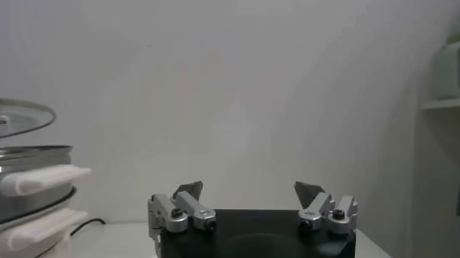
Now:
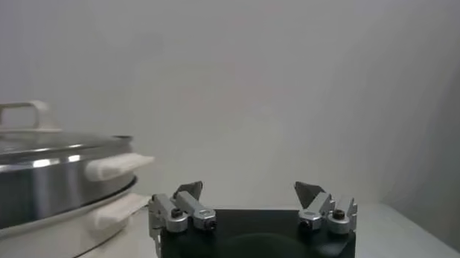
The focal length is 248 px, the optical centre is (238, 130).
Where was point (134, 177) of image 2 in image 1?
[72, 190]
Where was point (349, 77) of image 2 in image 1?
[307, 92]
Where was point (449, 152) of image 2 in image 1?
[397, 167]
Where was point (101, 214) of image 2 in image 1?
[17, 234]
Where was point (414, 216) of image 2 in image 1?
[367, 228]
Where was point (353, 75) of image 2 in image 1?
[310, 90]
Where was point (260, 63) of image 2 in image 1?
[221, 75]
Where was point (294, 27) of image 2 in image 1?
[255, 42]
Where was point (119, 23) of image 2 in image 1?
[75, 26]
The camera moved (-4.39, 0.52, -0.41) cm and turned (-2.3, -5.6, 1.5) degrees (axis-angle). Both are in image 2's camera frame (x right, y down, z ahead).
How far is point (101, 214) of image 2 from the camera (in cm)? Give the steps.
In image 1: (17, 234)
Lens distortion: small
Corrected for the turn = (17, 234) rotated by (2.3, 5.6, -1.5) degrees = (62, 220)
Shift in x = 62 - 101 = -39 px
Pixels from centre = 62 - 238 = -176 px
Depth = (focal length * move right - pixels from centre * move ahead) / shift = (248 * (-4.39) - (-176) * (-0.41)) / (-39) = (-1088.72 - 72.16) / (-39) = -1160.88 / (-39) = 29.8 cm
